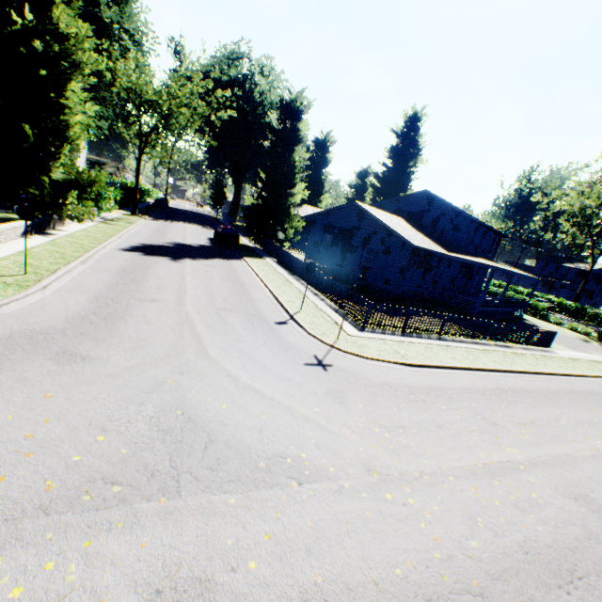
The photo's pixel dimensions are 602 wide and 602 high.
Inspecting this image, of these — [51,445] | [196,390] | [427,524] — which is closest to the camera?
[51,445]

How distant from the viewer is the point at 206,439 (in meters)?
5.38

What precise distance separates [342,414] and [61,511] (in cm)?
523

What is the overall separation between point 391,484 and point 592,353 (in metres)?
26.9

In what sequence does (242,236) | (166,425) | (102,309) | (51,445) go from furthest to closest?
1. (242,236)
2. (102,309)
3. (166,425)
4. (51,445)

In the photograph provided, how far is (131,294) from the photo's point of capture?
36.5 ft

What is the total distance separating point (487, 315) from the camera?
25547 millimetres

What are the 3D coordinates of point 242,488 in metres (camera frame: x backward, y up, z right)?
(-4.63, -2.89, -0.90)

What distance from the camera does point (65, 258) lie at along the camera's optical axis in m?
13.0

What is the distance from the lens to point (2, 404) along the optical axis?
5000 millimetres

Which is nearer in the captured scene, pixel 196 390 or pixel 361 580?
pixel 361 580

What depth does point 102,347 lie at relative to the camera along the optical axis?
7328 mm

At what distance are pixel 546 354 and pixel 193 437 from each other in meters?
21.2

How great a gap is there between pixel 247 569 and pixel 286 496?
1.17 m

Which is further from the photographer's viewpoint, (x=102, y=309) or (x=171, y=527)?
(x=102, y=309)

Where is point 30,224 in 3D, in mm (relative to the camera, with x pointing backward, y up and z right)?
(-14883, 3790, -13371)

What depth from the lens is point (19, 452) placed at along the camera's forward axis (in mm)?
4289

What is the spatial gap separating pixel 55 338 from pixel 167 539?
5.88 meters

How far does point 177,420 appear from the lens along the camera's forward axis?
18.5 ft

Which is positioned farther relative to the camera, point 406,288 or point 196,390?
point 406,288

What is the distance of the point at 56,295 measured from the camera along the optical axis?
9.52m

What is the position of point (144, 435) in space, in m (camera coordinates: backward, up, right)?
(-5.12, -2.30, -2.66)

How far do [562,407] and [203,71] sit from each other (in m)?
37.8
